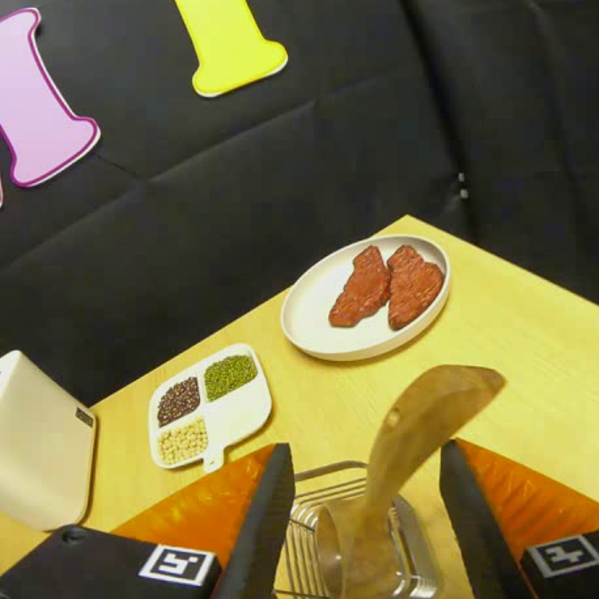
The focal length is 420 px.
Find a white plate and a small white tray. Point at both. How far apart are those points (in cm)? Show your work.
White plate: at (318, 310), depth ≈ 48.7 cm
Small white tray: at (211, 411), depth ≈ 39.6 cm
Difference across the image ≈ 15.6 cm
Depth difference = 48.7 - 39.6 = 9.1 cm
Distance = √(difference across the image² + depth difference²) = √(15.6² + 9.1²) = 18.1 cm
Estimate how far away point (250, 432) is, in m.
0.356
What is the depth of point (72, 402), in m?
0.429
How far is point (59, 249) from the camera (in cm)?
50.9
